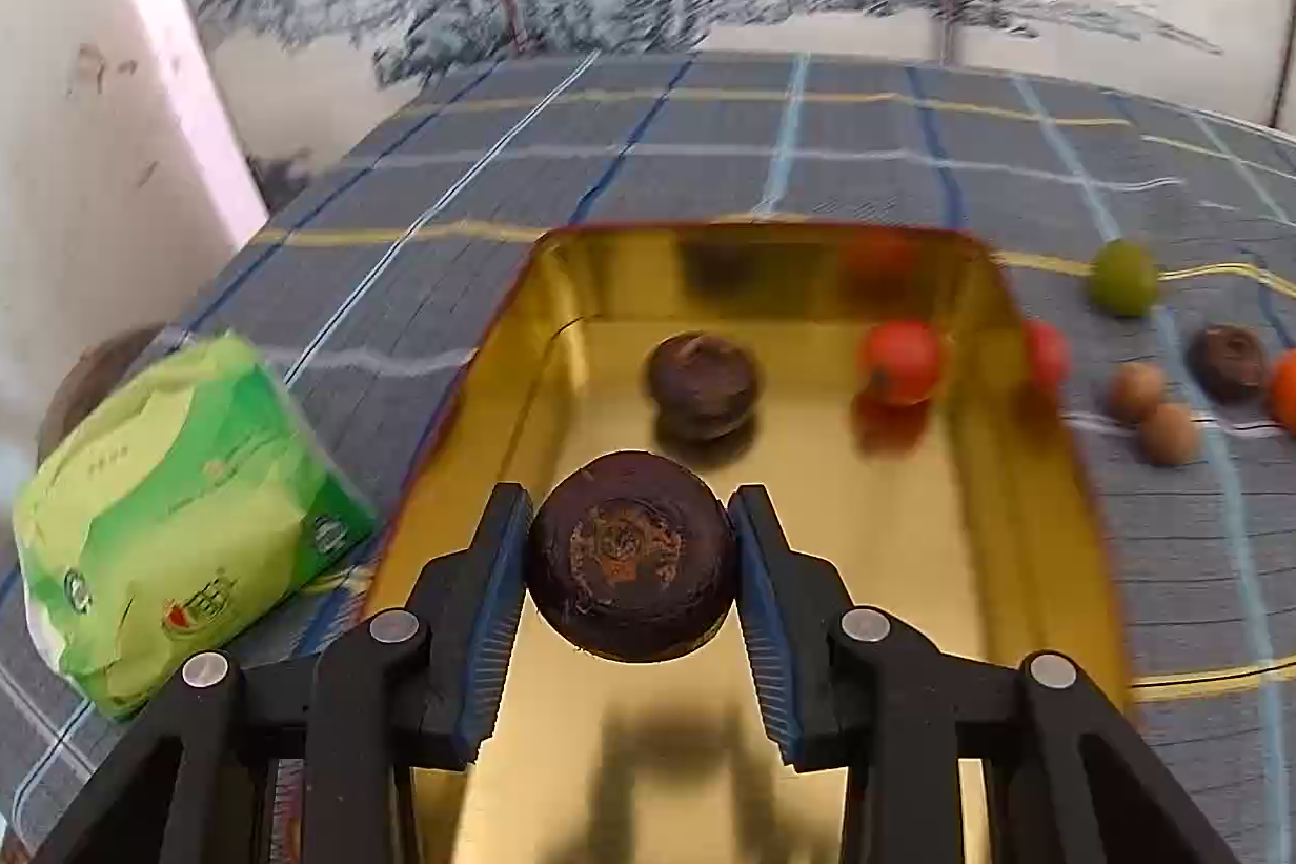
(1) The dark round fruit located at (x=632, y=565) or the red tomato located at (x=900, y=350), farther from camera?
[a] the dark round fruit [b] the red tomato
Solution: b
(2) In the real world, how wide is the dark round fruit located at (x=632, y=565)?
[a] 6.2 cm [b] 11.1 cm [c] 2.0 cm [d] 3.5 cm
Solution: d
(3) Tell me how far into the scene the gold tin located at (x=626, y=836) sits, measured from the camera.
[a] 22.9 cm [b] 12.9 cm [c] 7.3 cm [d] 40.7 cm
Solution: b
